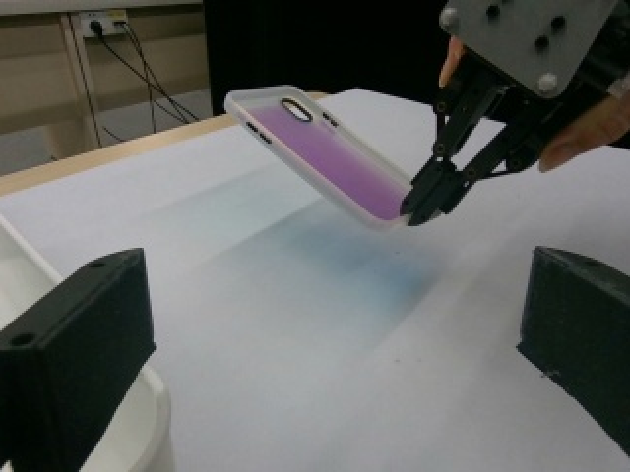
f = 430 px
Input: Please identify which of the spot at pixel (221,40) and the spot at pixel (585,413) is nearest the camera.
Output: spot at pixel (585,413)
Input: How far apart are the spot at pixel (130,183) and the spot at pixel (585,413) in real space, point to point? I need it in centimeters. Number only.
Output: 38.5
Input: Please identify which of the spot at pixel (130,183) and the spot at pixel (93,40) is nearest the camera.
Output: spot at pixel (130,183)
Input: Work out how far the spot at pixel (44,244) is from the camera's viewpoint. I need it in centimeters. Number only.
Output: 31.0
